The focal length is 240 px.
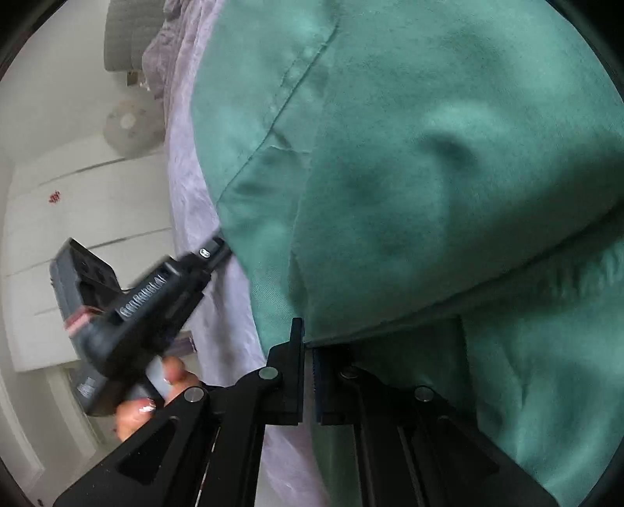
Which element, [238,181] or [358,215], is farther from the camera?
[238,181]

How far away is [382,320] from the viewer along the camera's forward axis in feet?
0.235

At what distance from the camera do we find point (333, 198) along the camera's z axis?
7.4 centimetres

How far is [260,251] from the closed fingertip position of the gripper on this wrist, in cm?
5.1

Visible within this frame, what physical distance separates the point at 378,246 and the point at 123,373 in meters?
0.131

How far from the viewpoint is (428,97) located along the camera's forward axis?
0.047 meters

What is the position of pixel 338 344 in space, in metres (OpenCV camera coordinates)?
(0.013, 0.033, 0.096)

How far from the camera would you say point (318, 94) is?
0.085m

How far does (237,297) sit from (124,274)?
1.808 m

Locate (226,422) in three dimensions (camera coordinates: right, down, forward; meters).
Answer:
(-0.022, 0.043, 0.053)

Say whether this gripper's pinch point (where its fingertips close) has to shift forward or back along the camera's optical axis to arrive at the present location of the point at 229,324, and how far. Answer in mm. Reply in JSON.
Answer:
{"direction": "forward", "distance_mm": 69}

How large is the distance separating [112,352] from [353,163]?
0.130 meters

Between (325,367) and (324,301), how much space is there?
0.025m

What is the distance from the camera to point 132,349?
9.5 cm

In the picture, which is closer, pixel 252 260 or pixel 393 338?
pixel 393 338

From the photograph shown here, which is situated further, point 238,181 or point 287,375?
point 238,181

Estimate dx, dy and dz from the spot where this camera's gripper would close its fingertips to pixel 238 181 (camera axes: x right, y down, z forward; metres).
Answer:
(-0.041, -0.086, 0.004)

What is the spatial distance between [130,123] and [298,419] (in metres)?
2.315

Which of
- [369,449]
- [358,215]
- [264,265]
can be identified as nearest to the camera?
[369,449]

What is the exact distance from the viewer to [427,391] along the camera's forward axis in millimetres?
64

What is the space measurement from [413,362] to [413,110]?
0.081 m

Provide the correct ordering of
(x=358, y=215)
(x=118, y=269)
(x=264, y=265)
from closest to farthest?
(x=358, y=215), (x=264, y=265), (x=118, y=269)

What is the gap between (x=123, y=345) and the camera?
89mm

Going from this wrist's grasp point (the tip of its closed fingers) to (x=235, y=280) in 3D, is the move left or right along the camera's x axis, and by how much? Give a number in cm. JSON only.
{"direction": "left", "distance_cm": 5.3}

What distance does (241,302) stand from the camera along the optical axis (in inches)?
6.64

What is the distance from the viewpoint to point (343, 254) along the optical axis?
0.076 meters

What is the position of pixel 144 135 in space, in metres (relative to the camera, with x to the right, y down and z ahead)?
(-1.399, -1.117, 1.502)
